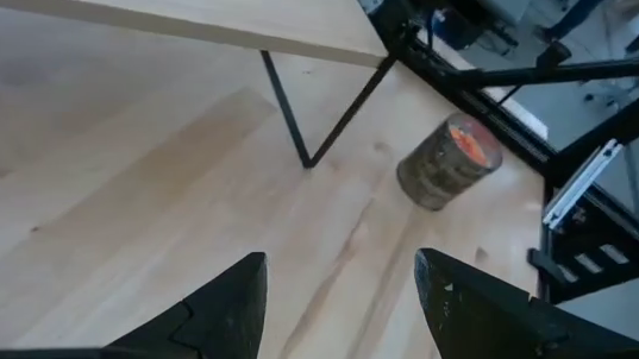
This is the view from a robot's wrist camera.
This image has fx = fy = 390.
**Question:** Where along the depth axis is the spot at pixel 413,231, counting from the camera?
**Answer:** The z-distance from the camera to the spot at pixel 413,231 is 42.7 centimeters.

**Question:** Give the depth of the spot at pixel 279,256 relative to the camera.
**Answer:** The spot at pixel 279,256 appears at a camera distance of 32.9 centimeters.

**Question:** please estimate depth for the spot at pixel 198,328
**Answer:** The distance from the camera to the spot at pixel 198,328 is 6.2 centimeters.

**Question:** The spot at pixel 517,175 to the spot at pixel 583,10, how far?
**Answer:** The spot at pixel 517,175 and the spot at pixel 583,10 are 413.8 centimeters apart.

**Question:** How far is the spot at pixel 583,10 from where the picture was taken?
**Answer:** Looking through the camera, the spot at pixel 583,10 is about 376.2 centimeters away.

**Question:** Tell me how much more distant the spot at pixel 581,115 is than the spot at pixel 517,175.
**Answer:** Subtracting the depth of the spot at pixel 517,175 from that of the spot at pixel 581,115 gives 270.4 centimeters.

